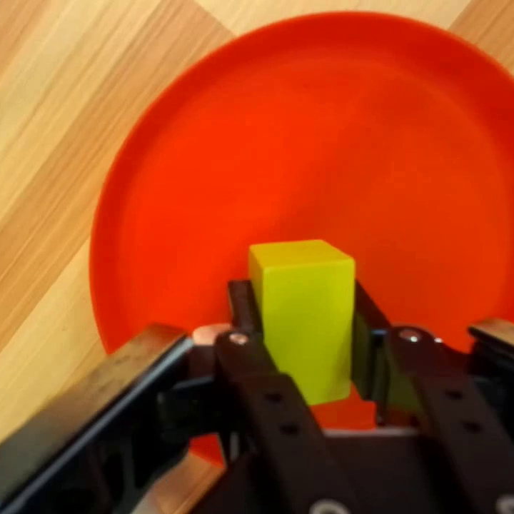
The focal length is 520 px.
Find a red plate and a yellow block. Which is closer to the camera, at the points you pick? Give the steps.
Red plate: at (345, 133), depth ≈ 20.4 cm
Yellow block: at (301, 270), depth ≈ 14.9 cm
Compare the depths: 14.9 < 20.4
Answer: yellow block
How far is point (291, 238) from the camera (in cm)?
21.3
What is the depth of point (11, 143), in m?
0.201
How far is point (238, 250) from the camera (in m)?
0.214
